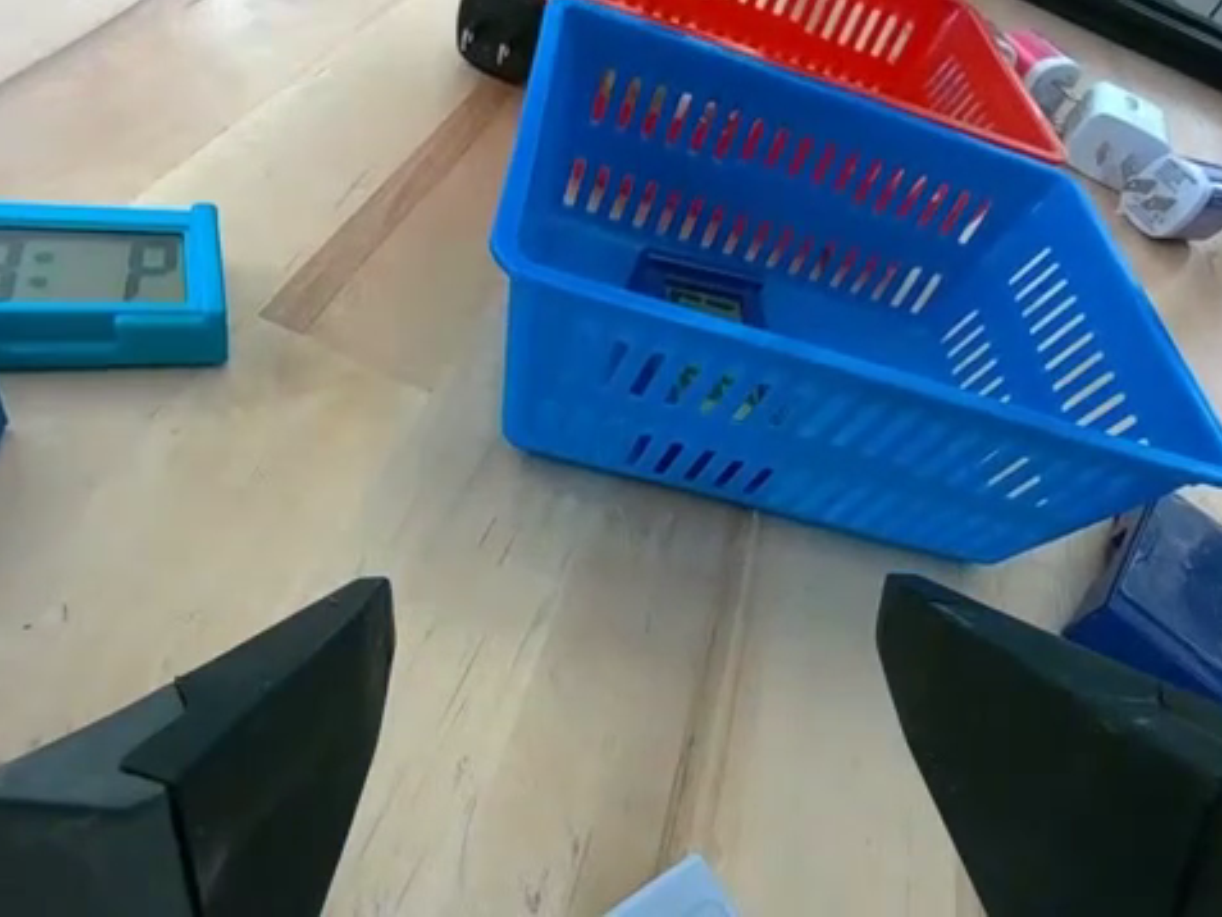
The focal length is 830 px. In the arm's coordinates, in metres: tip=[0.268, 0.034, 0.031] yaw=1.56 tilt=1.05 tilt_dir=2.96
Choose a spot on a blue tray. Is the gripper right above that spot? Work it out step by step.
Blue tray: pixel (864, 380)
Going straight down, the gripper lands at: (544, 741)
Error right in the picture ≈ 0.042 m
Error up in the picture ≈ 0.048 m
Picture right, in the arm's axes = (cos(yaw), sin(yaw)) = (cos(1.56), sin(1.56)) = (0.011, 1.000)
Picture up, in the arm's axes = (-sin(yaw), cos(yaw)) = (-1.000, 0.011)
Move = error right × picture right + error up × picture up = 0.042 × (0.011, 1.000) + 0.048 × (-1.000, 0.011) = (-0.048, 0.043) m
Target = tip + move = (0.268, 0.034) + (-0.048, 0.043) = (0.220, 0.077) m
Distance to move = √((-0.048)² + 0.043²) = 0.064 m
Lined up (within 0.02 m)? 0.064 ≥ 0.02, so no
